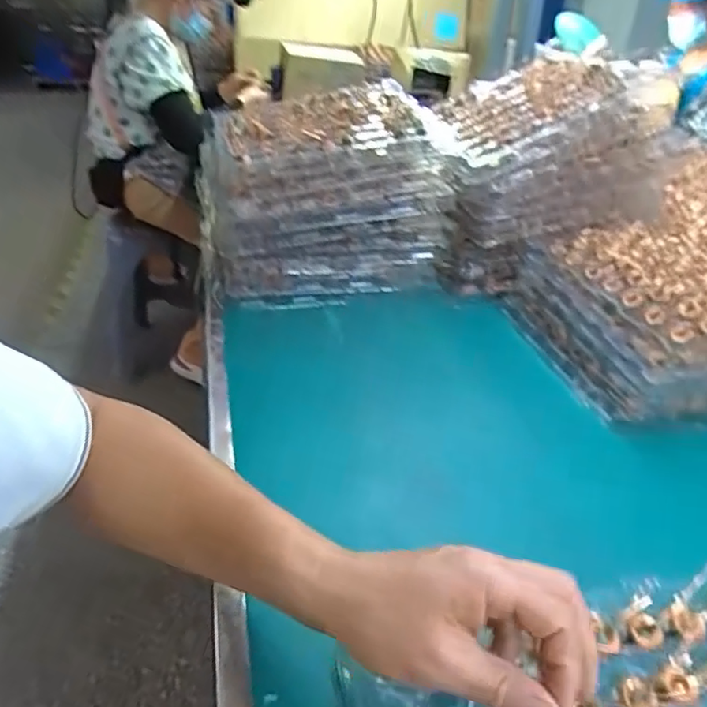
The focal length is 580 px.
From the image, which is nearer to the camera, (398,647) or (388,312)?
(398,647)

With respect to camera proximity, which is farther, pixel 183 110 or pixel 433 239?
pixel 183 110

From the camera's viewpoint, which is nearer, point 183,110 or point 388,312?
point 388,312

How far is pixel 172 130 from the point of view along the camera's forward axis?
1472mm

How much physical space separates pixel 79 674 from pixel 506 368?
3.004ft

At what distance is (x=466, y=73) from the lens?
1.327 metres

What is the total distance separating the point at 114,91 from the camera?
140.4cm

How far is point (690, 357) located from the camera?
0.548 meters

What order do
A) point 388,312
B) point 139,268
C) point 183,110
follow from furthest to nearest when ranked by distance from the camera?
point 139,268 → point 183,110 → point 388,312

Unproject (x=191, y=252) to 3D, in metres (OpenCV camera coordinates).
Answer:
(-0.452, -0.283, 1.627)

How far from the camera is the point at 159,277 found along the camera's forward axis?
1.873 metres

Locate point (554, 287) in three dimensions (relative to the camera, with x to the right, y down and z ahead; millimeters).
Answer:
(243, -80, 705)

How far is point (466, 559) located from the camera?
0.288m

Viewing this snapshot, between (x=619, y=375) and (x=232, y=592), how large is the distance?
1.388 feet

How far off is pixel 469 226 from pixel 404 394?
0.244 meters

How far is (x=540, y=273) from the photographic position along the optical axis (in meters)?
0.749

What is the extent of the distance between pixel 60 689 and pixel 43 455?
907 millimetres

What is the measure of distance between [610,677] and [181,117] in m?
1.473

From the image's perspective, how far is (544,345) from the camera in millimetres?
711

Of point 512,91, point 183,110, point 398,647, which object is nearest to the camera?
point 398,647

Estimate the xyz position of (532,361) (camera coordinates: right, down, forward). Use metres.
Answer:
(0.218, 0.010, 0.712)

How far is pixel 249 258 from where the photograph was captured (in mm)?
740

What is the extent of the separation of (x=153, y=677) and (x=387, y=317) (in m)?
0.794
